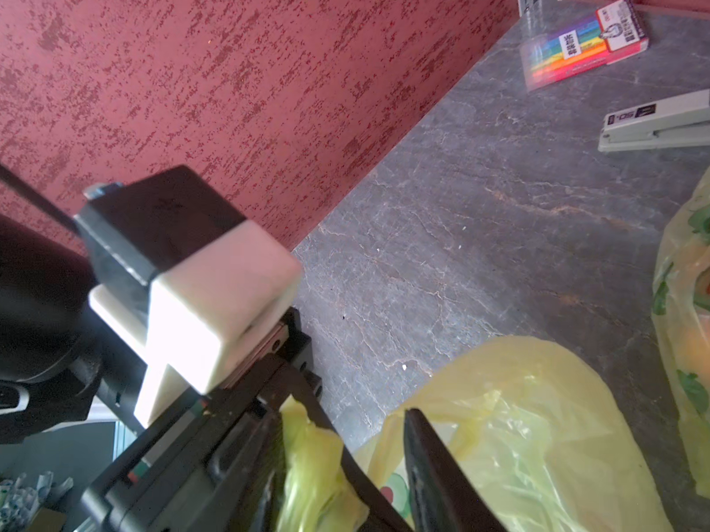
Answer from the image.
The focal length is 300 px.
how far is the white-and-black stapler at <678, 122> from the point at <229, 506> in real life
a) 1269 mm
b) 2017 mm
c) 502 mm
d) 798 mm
c
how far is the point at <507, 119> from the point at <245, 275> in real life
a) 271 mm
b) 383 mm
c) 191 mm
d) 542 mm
d
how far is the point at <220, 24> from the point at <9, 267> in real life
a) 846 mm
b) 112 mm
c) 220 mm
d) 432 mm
d
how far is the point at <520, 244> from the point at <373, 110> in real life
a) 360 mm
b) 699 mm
a
